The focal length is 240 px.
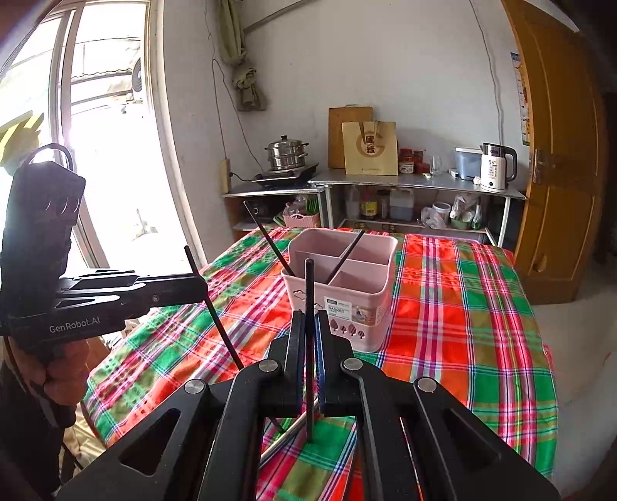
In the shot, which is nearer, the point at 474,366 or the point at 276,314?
the point at 474,366

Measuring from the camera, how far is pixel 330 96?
1.355m

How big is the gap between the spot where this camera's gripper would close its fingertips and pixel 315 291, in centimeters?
18.2

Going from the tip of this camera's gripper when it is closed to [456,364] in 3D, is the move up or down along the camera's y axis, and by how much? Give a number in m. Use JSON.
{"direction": "down", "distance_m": 0.110}

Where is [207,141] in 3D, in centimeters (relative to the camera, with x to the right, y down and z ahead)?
(-63.8, -75.4, 130.1)

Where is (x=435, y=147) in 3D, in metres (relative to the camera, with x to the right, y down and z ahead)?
(0.831, -0.721, 1.247)

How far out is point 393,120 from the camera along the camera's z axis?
1281 millimetres

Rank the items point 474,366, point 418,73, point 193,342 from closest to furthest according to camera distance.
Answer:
1. point 474,366
2. point 193,342
3. point 418,73

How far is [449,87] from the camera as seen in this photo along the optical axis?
39.08 inches

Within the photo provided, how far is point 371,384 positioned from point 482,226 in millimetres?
1623

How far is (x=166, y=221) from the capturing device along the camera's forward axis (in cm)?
142.2

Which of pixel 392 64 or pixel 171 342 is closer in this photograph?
pixel 171 342

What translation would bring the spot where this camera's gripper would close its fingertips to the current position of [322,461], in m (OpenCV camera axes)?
(0.016, 0.186, 0.060)

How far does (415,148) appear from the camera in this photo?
4.304 feet

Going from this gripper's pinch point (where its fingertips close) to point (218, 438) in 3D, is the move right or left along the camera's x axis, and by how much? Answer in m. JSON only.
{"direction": "left", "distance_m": 0.024}

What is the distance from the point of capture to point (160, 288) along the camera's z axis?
0.426 feet

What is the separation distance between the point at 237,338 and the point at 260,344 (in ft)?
0.143

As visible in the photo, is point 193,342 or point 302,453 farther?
point 193,342

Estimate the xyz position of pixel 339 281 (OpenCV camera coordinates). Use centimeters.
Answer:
(4.6, 3.3, 33.4)

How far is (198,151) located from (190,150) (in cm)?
5.8

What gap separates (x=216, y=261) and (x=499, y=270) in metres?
0.713

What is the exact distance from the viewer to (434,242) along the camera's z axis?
0.554 meters

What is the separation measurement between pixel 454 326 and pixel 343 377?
0.338 meters

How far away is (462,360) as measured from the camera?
10.23 inches

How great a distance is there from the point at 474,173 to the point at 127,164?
4109 mm

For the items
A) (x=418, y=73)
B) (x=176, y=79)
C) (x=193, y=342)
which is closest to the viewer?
(x=193, y=342)

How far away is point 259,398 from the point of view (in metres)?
0.065
